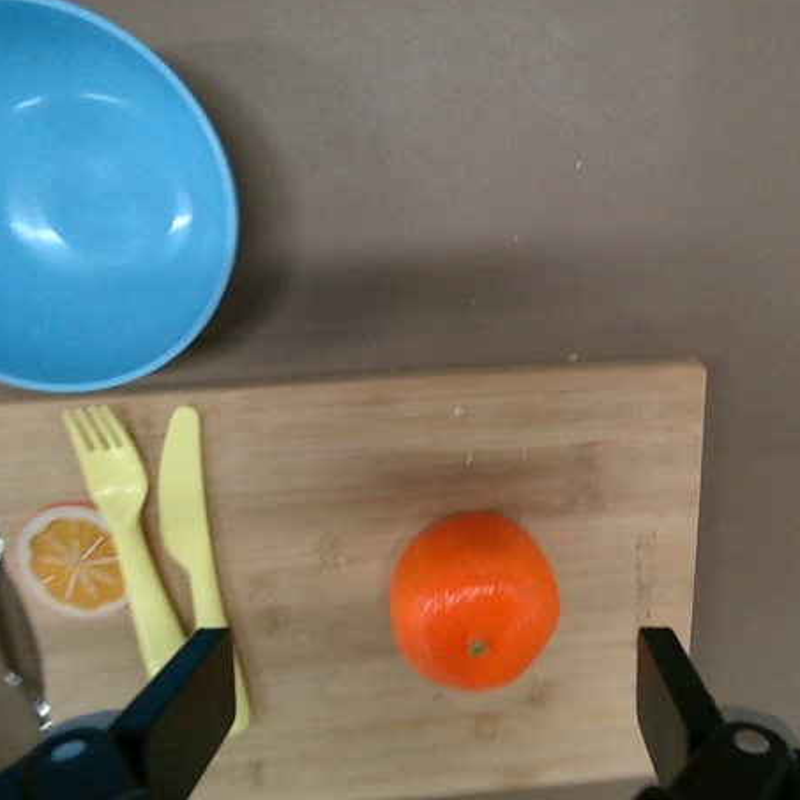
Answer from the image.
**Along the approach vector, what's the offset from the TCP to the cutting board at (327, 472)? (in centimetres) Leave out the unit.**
15.1

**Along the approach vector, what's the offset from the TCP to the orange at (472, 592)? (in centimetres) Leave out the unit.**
11.0

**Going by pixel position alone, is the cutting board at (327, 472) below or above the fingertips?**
above

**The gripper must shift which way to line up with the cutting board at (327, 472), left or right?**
left

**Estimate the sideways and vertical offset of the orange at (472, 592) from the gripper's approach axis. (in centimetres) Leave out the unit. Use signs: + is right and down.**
0.7, 3.2

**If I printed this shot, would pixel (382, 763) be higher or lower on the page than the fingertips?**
lower

